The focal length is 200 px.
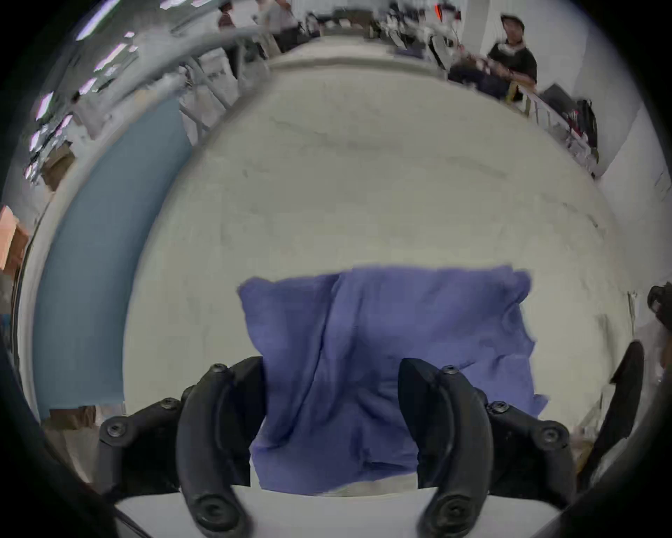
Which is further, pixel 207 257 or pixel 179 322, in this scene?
pixel 207 257

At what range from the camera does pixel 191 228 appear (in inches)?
8.75

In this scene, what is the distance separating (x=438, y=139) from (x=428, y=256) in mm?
282

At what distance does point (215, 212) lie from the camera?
9.10 inches

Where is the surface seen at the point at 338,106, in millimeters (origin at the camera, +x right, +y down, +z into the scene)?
(5, -364, 346)

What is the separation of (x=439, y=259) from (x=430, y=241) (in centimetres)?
2.3

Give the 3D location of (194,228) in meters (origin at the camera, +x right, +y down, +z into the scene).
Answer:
(-0.192, -0.056, 0.222)

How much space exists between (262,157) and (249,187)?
0.070 metres

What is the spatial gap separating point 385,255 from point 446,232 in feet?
0.298

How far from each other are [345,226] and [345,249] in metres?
0.030

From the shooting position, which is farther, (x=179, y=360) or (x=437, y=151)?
(x=437, y=151)

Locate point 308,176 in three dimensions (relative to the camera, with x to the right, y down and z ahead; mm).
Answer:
(-37, -128, 251)

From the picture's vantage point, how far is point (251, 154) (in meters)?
0.275

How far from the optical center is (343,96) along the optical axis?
1.230ft

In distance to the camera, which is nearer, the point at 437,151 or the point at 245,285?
the point at 245,285

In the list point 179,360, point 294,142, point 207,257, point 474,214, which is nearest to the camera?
point 179,360

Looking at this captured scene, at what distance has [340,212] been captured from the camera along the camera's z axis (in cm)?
22.9

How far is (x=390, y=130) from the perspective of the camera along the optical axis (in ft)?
1.005

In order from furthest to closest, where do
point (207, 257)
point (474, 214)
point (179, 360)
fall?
point (474, 214)
point (207, 257)
point (179, 360)

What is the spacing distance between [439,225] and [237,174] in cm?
29.7

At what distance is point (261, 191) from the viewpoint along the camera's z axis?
242mm

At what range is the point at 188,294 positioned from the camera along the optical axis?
18.8cm

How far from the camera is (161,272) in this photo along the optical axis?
0.198 meters
